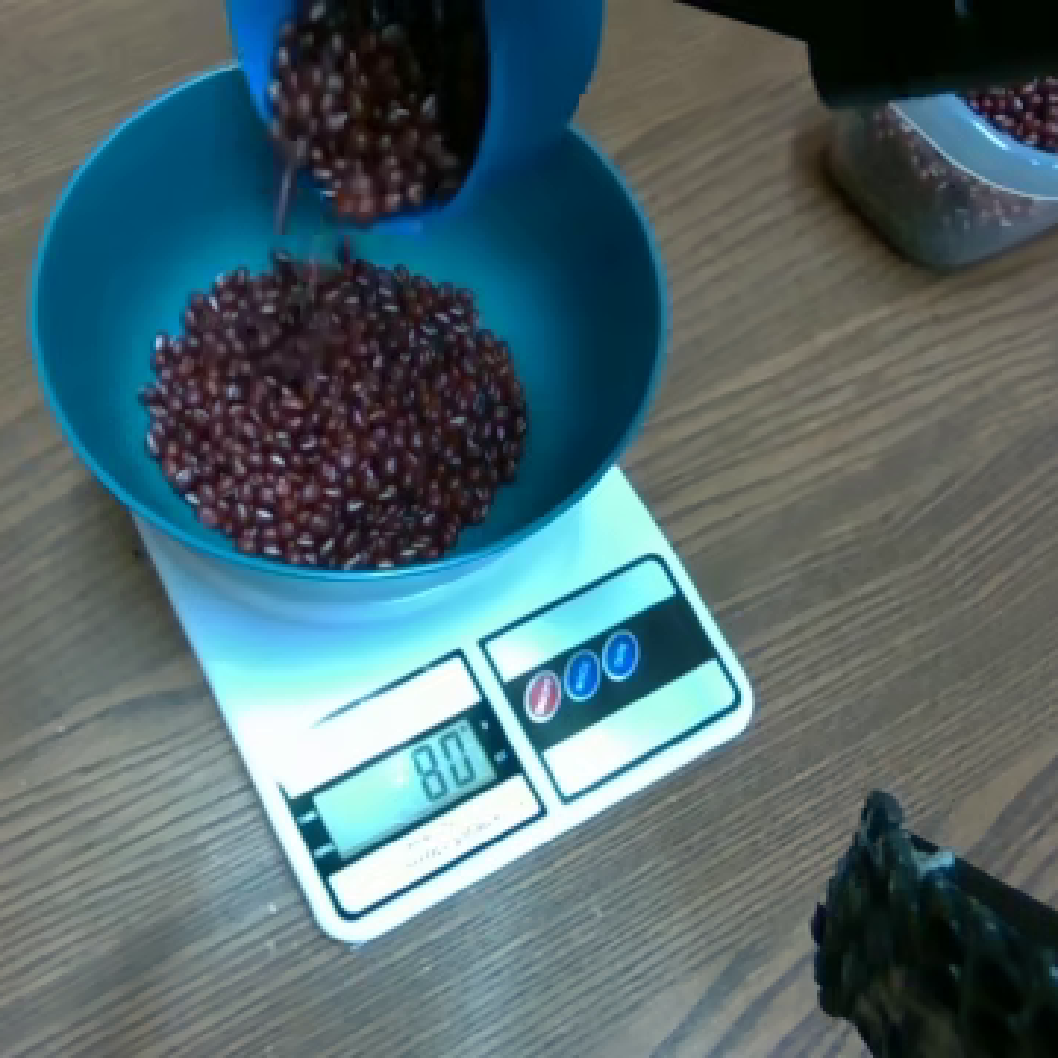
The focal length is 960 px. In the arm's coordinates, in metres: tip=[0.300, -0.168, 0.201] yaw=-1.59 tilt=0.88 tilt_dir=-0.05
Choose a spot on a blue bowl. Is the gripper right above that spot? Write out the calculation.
Blue bowl: pixel (166, 207)
Spot straight below the gripper: (358, 930)
Error right in the image ≈ -0.065 m
Error up in the image ≈ 0.200 m
Image right, in the arm's axes = (cos(yaw), sin(yaw)) = (cos(-1.59), sin(-1.59)) = (-0.019, -1.000)
Image up, in the arm's axes = (-sin(yaw), cos(yaw)) = (1.000, -0.019)
Move = error right × image right + error up × image up = -0.065 × (-0.019, -1.000) + 0.200 × (1.000, -0.019) = (0.201, 0.061) m
Target = tip + move = (0.300, -0.168) + (0.201, 0.061) = (0.501, -0.107) m
Length of the move = √(0.201² + 0.061²) = 0.210 m
Lined up (within 0.02 m)? 0.210 ≥ 0.02, so no
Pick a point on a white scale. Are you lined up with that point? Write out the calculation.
White scale: pixel (454, 709)
Spot straight below the gripper: (358, 930)
Error right in the image ≈ 0.027 m
Error up in the image ≈ 0.063 m
Image right, in the arm's axes = (cos(yaw), sin(yaw)) = (cos(-1.59), sin(-1.59)) = (-0.019, -1.000)
Image up, in the arm's axes = (-sin(yaw), cos(yaw)) = (1.000, -0.019)
Move = error right × image right + error up × image up = 0.027 × (-0.019, -1.000) + 0.063 × (1.000, -0.019) = (0.062, -0.028) m
Target = tip + move = (0.300, -0.168) + (0.062, -0.028) = (0.362, -0.196) m
Length of the move = √(0.062² + (-0.028)²) = 0.068 m
Lined up (within 0.02 m)? 0.068 ≥ 0.02, so no
